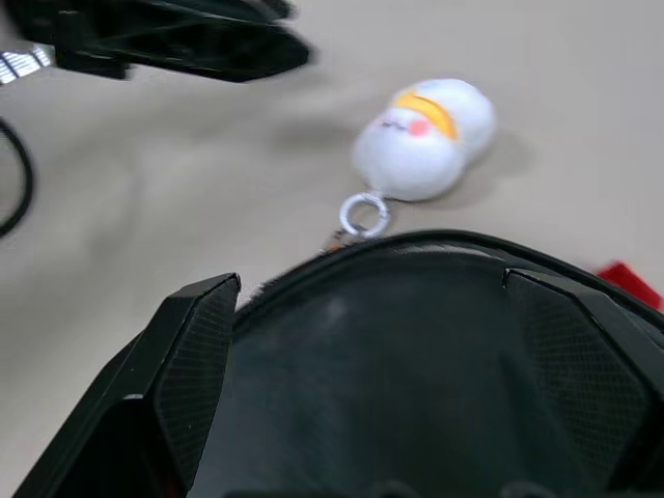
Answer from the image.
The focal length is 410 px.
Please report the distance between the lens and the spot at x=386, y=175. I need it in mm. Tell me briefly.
Somewhere near 187 millimetres.

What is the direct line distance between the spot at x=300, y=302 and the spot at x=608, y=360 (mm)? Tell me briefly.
Just about 111 millimetres.

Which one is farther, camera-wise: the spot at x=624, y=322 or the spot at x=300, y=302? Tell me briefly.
Looks like the spot at x=300, y=302.

